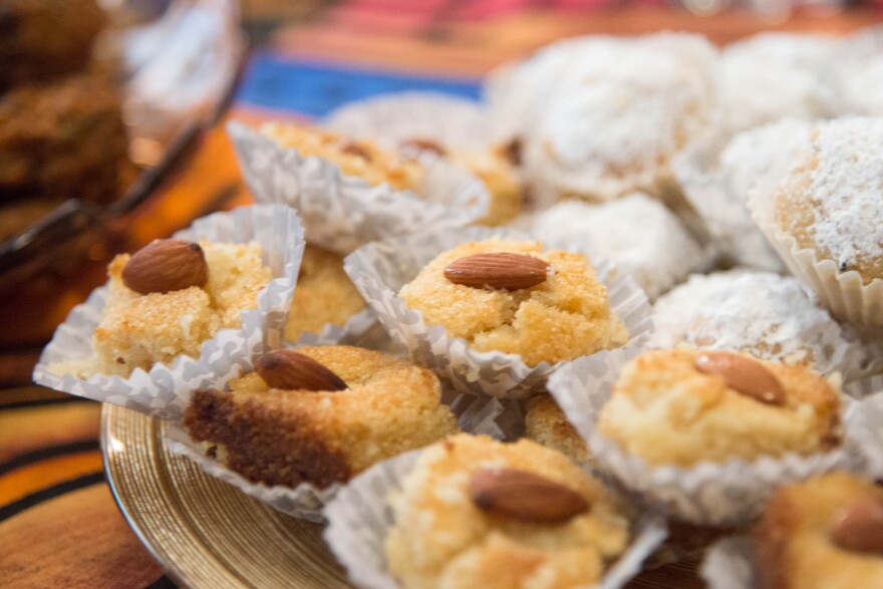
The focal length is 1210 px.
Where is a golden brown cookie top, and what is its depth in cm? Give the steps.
Pixel: (719, 407)
Edge pixels: (603, 407), (840, 411)
Size in the image = sqrt((840 - 603)^2 + (411 - 407)^2) = 237 px
Real size ≈ 4.1 cm
Distance = focal length * real size / size in the image = 1210 * 4.1 / 237 = 20.9 cm
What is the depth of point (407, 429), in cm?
22.9
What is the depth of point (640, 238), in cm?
31.2
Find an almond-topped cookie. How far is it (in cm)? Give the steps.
Pixel: (320, 414)
Edge pixels: (186, 426), (447, 406)
Size in the image = sqrt((447 - 186)^2 + (426 - 406)^2) = 262 px
Real size ≈ 4.9 cm
Distance = focal length * real size / size in the image = 1210 * 4.9 / 262 = 22.6 cm
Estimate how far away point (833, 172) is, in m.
0.258
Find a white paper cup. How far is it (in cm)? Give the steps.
Pixel: (701, 479)
Edge pixels: (551, 391), (864, 470)
Size in the image = sqrt((864 - 551)^2 + (470 - 391)^2) = 323 px
Real size ≈ 5.5 cm
Distance = focal length * real size / size in the image = 1210 * 5.5 / 323 = 20.6 cm
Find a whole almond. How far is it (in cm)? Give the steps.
Pixel: (524, 497)
Edge pixels: (470, 486), (588, 509)
Size in the image = sqrt((588 - 470)^2 + (509 - 486)^2) = 120 px
Real size ≈ 2.0 cm
Distance = focal length * real size / size in the image = 1210 * 2.0 / 120 = 20.2 cm
